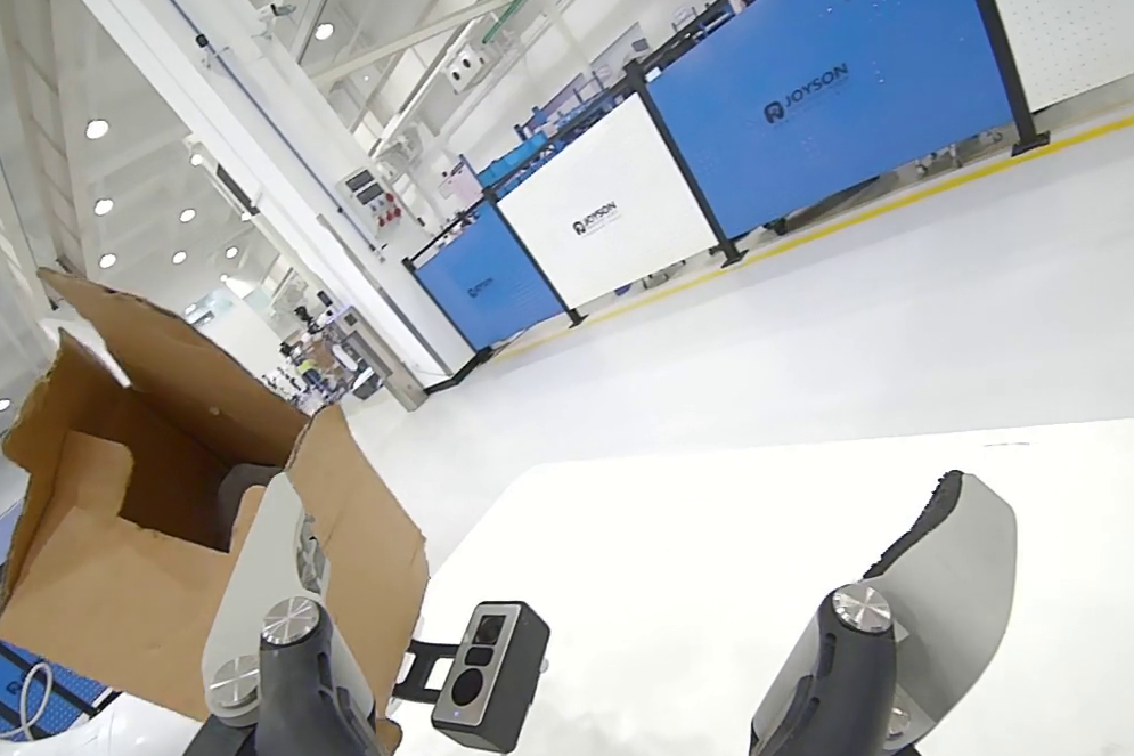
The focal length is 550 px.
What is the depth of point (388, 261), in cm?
397.9
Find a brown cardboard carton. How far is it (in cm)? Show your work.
Position in the image: (117, 567)
Edges: (139, 696), (253, 378)
Span in the image = √((253 − 139)² + (696 − 378)²) = 338 px
Actual span ≈ 8.8 cm
Depth = focal length × actual span / span in the image = 550 × 8.8 / 338 = 14.3 cm
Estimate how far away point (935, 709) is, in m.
0.078
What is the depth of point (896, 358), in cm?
162.3
